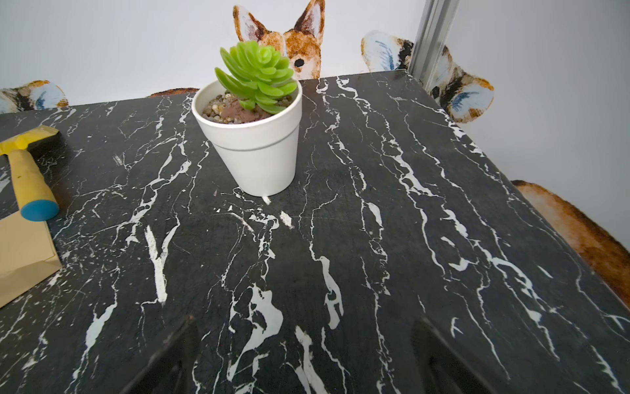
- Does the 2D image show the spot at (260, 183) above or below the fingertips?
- above
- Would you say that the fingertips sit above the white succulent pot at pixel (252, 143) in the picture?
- no
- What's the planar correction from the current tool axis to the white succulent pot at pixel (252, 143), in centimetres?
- left: 4.3 centimeters, up: 4.8 centimeters
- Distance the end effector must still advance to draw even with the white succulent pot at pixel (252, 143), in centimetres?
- 10.8 centimeters
